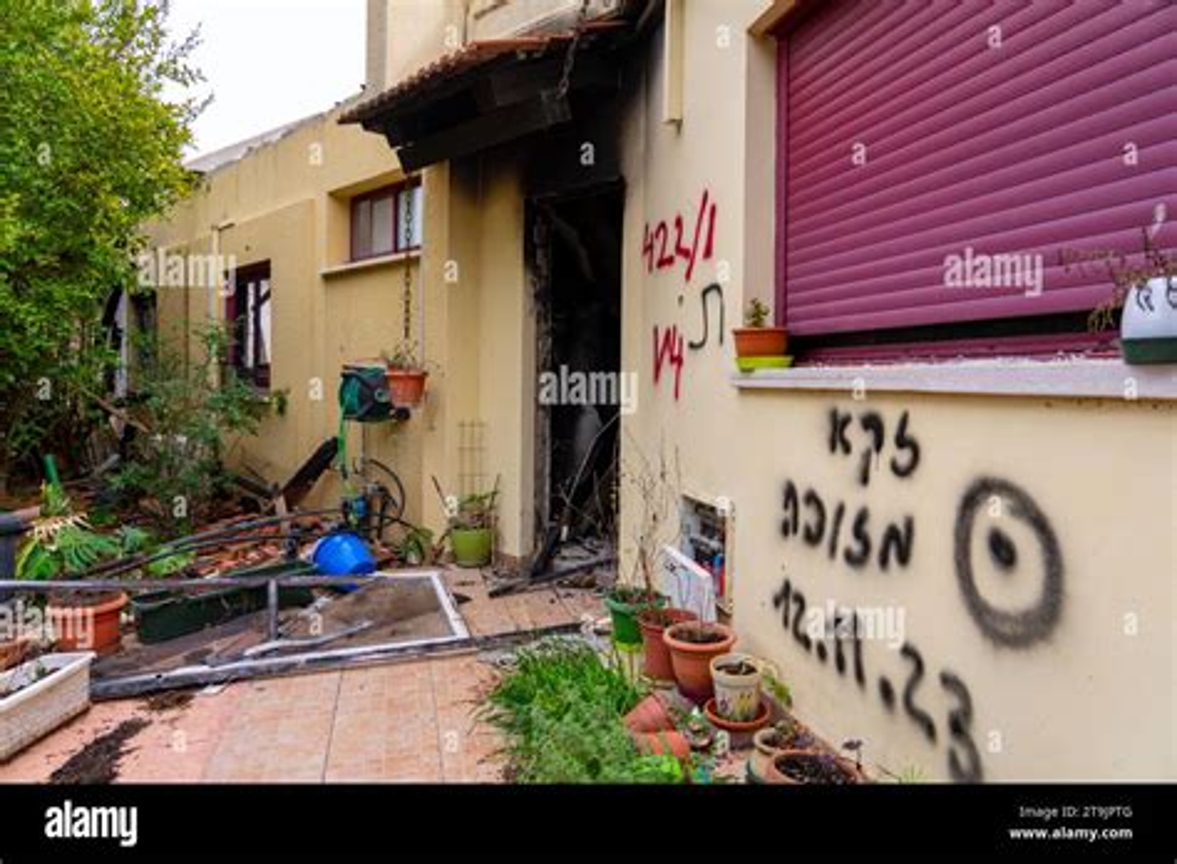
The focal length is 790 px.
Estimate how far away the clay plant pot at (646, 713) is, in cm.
354.9
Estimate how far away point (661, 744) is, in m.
3.29
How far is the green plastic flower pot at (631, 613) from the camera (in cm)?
439.3
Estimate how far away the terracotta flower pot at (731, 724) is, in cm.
348.2
